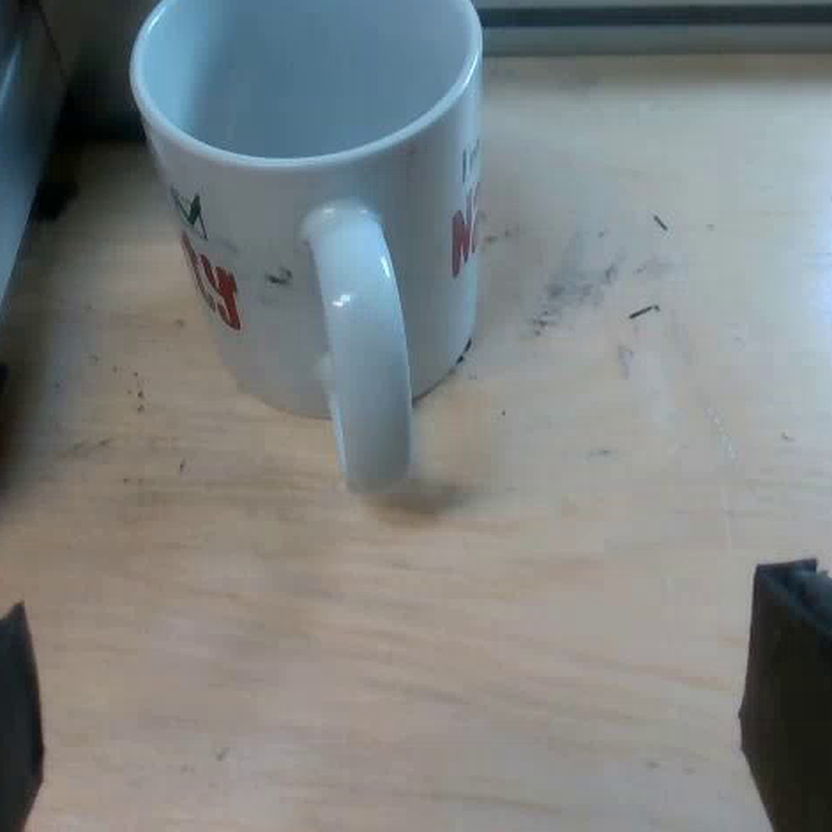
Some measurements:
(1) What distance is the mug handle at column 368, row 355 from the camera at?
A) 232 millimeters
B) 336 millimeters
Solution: A
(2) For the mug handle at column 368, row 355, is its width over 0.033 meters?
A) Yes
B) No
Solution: B
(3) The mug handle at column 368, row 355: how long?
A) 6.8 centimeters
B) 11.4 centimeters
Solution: A
